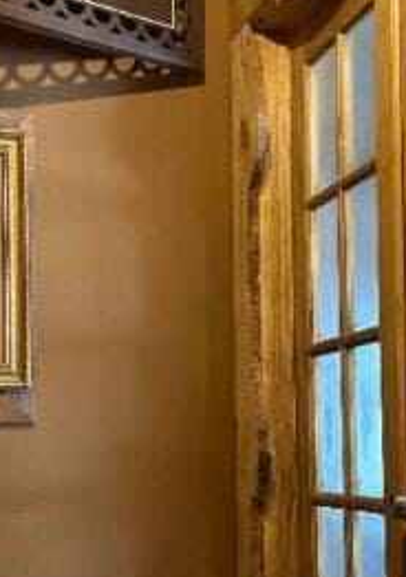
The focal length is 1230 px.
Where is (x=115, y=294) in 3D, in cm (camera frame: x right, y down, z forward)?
(-19, 1, 274)

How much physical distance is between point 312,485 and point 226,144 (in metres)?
0.81

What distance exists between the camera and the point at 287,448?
2.58m

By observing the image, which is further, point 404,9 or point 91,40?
point 91,40

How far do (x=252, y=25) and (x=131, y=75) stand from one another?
30 centimetres

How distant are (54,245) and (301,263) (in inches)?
21.5

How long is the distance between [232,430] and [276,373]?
0.21 metres

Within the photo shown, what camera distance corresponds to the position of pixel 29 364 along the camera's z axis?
265 centimetres

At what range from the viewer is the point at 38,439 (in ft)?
8.69

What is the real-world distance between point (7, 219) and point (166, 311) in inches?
16.1

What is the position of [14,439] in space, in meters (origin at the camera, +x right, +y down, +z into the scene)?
(-0.41, 0.33, 2.63)

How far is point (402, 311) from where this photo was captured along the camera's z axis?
81.2 inches

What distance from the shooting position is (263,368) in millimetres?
2615

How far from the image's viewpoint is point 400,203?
2.08 meters

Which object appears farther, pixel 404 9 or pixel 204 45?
pixel 204 45

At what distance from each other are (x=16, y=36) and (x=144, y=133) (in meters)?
0.36

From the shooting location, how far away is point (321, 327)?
8.23ft

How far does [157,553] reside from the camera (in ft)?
8.80

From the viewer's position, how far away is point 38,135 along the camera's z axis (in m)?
2.73

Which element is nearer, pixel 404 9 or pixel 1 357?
pixel 404 9

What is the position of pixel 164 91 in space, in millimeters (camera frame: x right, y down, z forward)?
(-88, -447, 2810)
